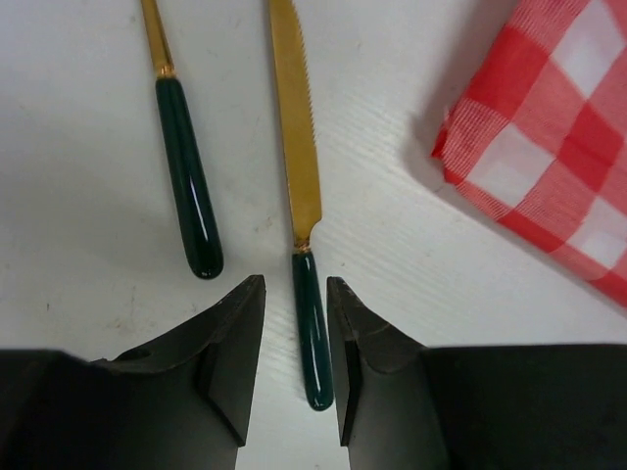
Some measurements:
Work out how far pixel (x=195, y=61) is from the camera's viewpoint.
around 15.2 centimetres
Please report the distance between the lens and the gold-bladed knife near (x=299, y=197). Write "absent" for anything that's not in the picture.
around 16.6 centimetres
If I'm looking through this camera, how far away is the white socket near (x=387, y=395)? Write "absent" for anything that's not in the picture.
absent
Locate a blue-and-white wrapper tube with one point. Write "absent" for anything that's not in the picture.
absent
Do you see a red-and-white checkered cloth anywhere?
yes
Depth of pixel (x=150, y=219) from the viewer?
around 16.2 centimetres
